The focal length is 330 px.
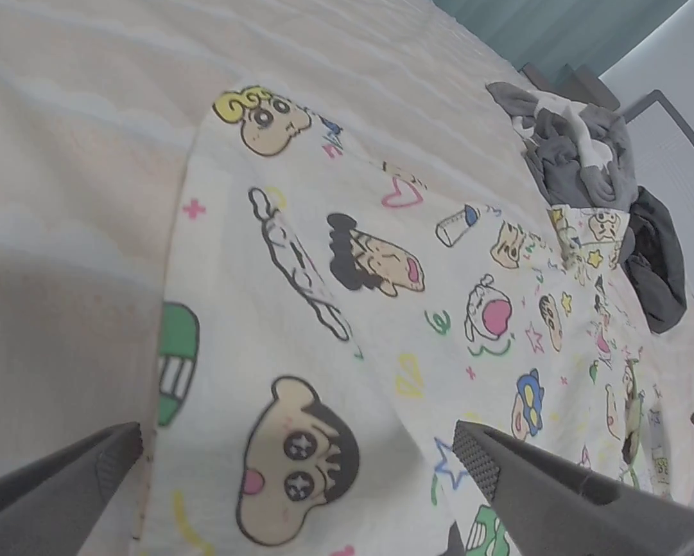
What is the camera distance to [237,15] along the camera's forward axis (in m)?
0.207

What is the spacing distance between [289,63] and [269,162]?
0.378ft

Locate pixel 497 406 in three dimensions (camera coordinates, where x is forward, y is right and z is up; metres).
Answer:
(0.169, 0.082, -0.069)

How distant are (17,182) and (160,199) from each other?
5.6cm

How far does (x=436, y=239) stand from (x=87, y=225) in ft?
0.580

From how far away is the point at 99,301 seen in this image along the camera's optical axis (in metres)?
0.087

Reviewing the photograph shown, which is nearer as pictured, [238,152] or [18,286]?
[18,286]

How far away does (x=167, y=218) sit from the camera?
11.2cm

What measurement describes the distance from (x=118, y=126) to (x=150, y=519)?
150 mm

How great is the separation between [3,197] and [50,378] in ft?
0.224

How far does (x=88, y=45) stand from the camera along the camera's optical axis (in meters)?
0.121

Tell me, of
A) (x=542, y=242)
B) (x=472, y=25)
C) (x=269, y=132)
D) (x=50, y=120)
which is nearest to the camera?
(x=50, y=120)

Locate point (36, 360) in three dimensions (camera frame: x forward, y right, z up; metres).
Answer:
(0.070, -0.089, -0.026)

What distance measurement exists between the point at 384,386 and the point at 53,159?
0.525 feet

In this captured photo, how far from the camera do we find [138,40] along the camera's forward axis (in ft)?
0.466

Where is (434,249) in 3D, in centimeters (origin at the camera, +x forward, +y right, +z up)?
(19.0, 5.0, 1.6)

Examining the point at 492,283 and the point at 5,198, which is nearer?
the point at 5,198

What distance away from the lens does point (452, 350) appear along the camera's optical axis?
16.7 cm

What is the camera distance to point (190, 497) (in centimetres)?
7.7

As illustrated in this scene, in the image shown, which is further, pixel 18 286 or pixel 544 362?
pixel 544 362

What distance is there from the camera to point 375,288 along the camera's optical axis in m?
0.153

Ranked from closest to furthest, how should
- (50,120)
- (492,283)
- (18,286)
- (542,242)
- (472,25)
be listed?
(18,286)
(50,120)
(492,283)
(542,242)
(472,25)

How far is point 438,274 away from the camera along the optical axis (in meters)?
0.183
